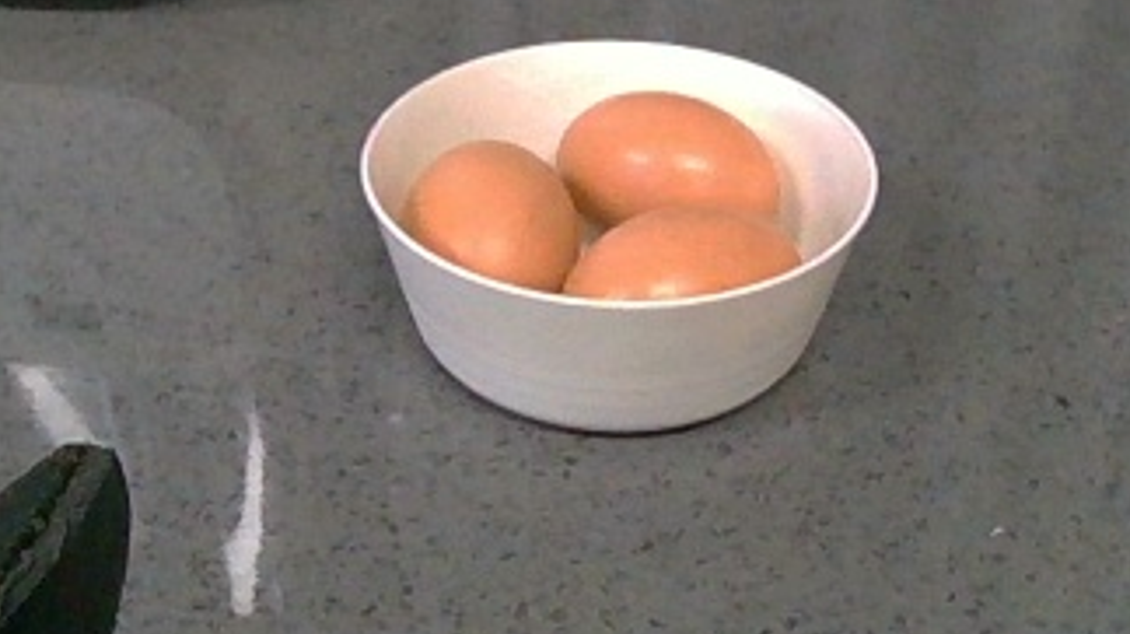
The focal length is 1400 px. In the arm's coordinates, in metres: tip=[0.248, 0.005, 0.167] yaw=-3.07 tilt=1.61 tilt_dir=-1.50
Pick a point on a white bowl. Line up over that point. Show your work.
White bowl: pixel (606, 366)
Where the gripper would land: below the image
Gap right in the image ~ 0.000 m
Gap up in the image ~ 0.158 m
Image right, in the arm's axes = (cos(yaw), sin(yaw)) = (cos(-3.07), sin(-3.07)) = (-0.997, -0.072)
Image up, in the arm's axes = (-sin(yaw), cos(yaw)) = (0.072, -0.997)
Move = gap right * image right + gap up * image up = 0.000 * (-0.997, -0.072) + 0.158 * (0.072, -0.997) = (0.011, -0.158) m
New position = tip + move = (0.248, 0.005) + (0.011, -0.158) = (0.259, -0.153) m
Length of the move = sqrt(0.011**2 + (-0.158)**2) = 0.158 m
Lined up to begin with (within 0.02 m)? 0.158 >= 0.02, so no
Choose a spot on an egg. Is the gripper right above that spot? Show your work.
Egg: pixel (491, 208)
Where the gripper would land: below the image
Gap right in the image ~ -0.025 m
Gap up in the image ~ 0.197 m
Image right, in the arm's axes = (cos(yaw), sin(yaw)) = (cos(-3.07), sin(-3.07)) = (-0.997, -0.072)
Image up, in the arm's axes = (-sin(yaw), cos(yaw)) = (0.072, -0.997)
Move = gap right * image right + gap up * image up = -0.025 * (-0.997, -0.072) + 0.197 * (0.072, -0.997) = (0.039, -0.195) m
New position = tip + move = (0.248, 0.005) + (0.039, -0.195) = (0.287, -0.190) m
Length of the move = sqrt(0.039**2 + (-0.195)**2) = 0.199 m
Lined up (within 0.02 m)? 0.199 >= 0.02, so no
